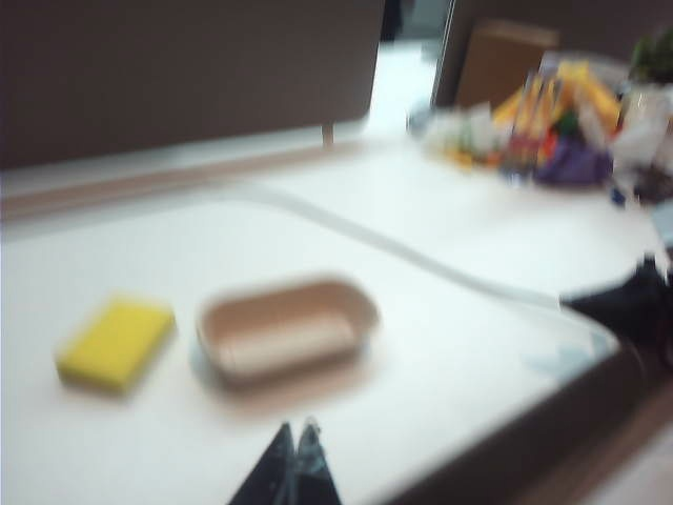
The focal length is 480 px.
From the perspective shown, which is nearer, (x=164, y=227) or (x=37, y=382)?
(x=37, y=382)

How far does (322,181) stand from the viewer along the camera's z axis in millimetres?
869

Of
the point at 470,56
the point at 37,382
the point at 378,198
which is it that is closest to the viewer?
the point at 37,382

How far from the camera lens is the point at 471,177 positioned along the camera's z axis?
95.9 cm

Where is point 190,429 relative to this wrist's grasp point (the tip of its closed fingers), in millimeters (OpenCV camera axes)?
(-129, 120, 334)

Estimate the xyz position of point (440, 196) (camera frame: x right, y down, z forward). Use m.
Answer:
(0.173, -0.105, 0.872)

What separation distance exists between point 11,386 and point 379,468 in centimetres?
34.7

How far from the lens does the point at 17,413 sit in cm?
42.1

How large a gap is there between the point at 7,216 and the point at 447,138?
780 mm

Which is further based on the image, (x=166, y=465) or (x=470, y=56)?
(x=470, y=56)

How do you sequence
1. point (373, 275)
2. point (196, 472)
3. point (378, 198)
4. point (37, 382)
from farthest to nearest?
1. point (378, 198)
2. point (373, 275)
3. point (37, 382)
4. point (196, 472)

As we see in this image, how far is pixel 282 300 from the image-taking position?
542mm

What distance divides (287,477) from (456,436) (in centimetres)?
41.0

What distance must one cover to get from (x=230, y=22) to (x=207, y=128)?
0.183 metres

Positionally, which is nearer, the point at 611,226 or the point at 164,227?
the point at 164,227

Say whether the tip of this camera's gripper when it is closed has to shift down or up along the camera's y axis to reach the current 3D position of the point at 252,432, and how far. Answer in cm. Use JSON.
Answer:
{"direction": "down", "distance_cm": 12.4}

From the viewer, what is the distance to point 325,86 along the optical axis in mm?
946

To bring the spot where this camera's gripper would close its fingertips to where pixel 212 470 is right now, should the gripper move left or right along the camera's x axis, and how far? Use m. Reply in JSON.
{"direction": "left", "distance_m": 0.101}

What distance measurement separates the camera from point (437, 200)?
2.818ft

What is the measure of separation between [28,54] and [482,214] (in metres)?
0.728

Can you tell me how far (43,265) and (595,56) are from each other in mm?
1304

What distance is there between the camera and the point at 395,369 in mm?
516

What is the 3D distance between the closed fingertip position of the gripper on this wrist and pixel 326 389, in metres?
0.401

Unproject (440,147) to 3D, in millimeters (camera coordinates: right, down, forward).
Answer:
(200, -223, 1007)

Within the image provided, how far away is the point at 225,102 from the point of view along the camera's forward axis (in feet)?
2.799

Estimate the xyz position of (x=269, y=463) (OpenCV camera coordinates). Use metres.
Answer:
(-0.013, 0.036, 0.083)

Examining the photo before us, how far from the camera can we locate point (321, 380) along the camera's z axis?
1.614 ft
